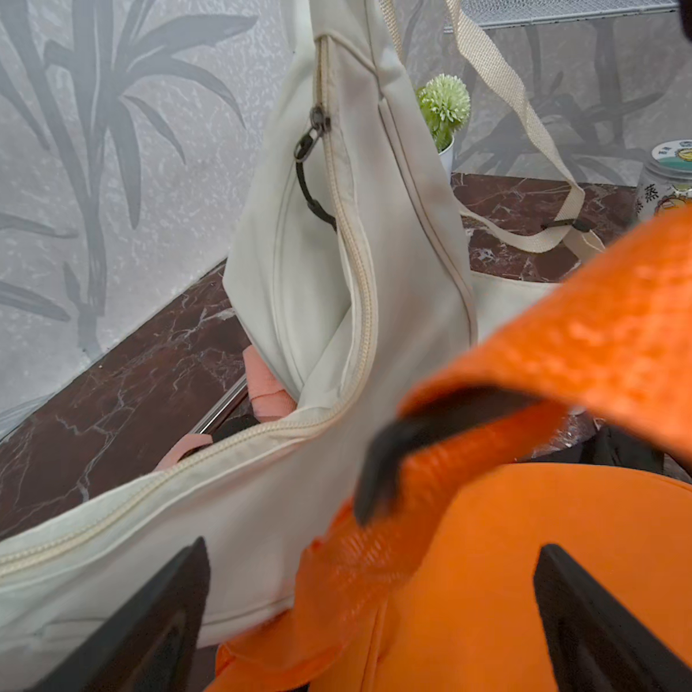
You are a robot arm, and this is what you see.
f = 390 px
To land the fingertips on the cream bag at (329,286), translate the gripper 21 millimetres to the left, 24 millimetres up and 123 millimetres forward.
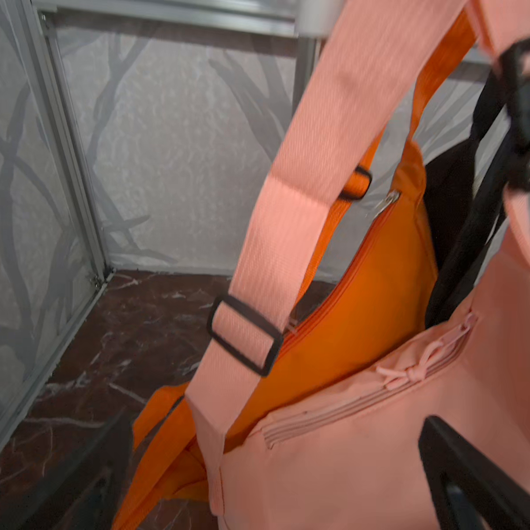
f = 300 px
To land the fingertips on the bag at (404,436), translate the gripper 98 millimetres to the right, 123 millimetres down and 83 millimetres forward.
